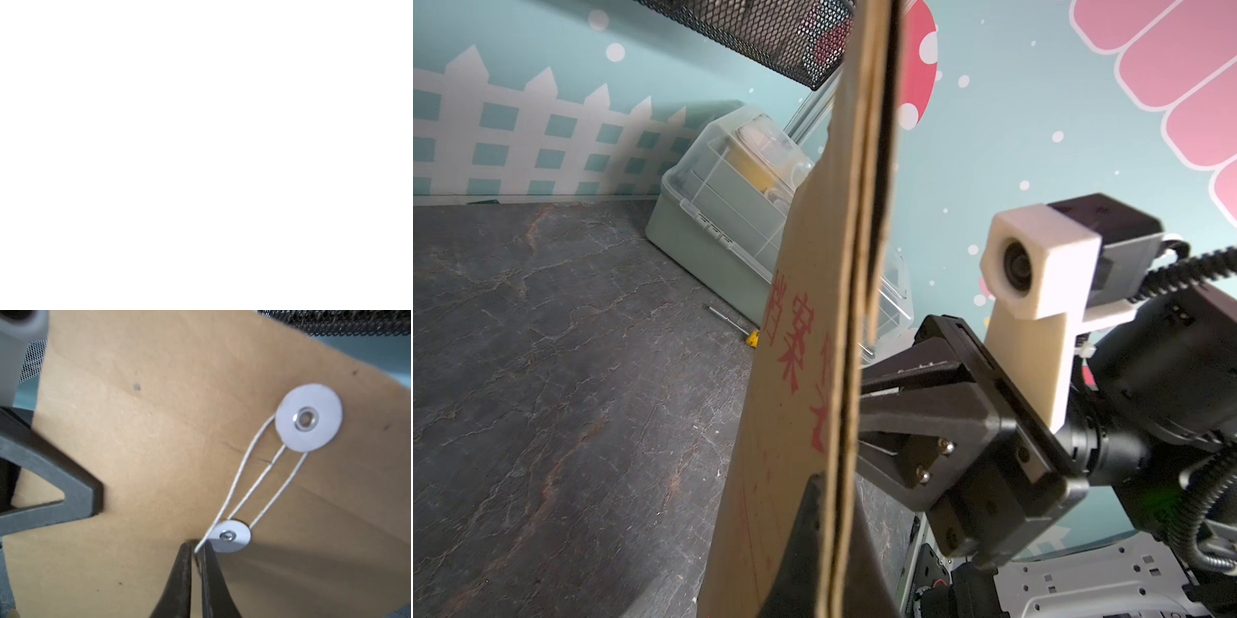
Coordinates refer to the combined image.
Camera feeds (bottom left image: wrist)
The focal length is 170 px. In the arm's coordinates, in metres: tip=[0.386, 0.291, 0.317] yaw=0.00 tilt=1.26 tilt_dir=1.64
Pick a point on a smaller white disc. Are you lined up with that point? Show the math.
Smaller white disc: at (231, 536)
Going straight down, the gripper lands at: (196, 557)
Gap right in the image ≈ 0.020 m
Gap up in the image ≈ 0.004 m
Image right, in the arm's axes = (cos(yaw), sin(yaw)) = (cos(0.00), sin(0.00)) = (1.000, 0.000)
Image up, in the arm's axes = (-sin(yaw), cos(yaw)) = (0.000, 1.000)
Move = gap right · image right + gap up · image up = 0.020 · (1.000, 0.000) + 0.004 · (0.000, 1.000) = (0.020, 0.004) m
Goal = tip + move = (0.386, 0.291) + (0.020, 0.004) = (0.406, 0.295) m
Length of the move = √(0.020² + 0.004²) = 0.02040 m
Lined up (within 0.02 m)? 0.02040 ≥ 0.02, so no
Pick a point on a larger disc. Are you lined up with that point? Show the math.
Larger disc: at (309, 418)
Going straight down, the gripper lands at: (196, 557)
Gap right in the image ≈ 0.055 m
Gap up in the image ≈ 0.024 m
Image right, in the arm's axes = (cos(yaw), sin(yaw)) = (cos(0.00), sin(0.00)) = (1.000, 0.000)
Image up, in the arm's axes = (-sin(yaw), cos(yaw)) = (0.000, 1.000)
Move = gap right · image right + gap up · image up = 0.055 · (1.000, 0.000) + 0.024 · (0.000, 1.000) = (0.055, 0.024) m
Goal = tip + move = (0.386, 0.291) + (0.055, 0.024) = (0.441, 0.315) m
Length of the move = √(0.055² + 0.024²) = 0.060 m
Lined up (within 0.02 m)? 0.060 ≥ 0.02, so no
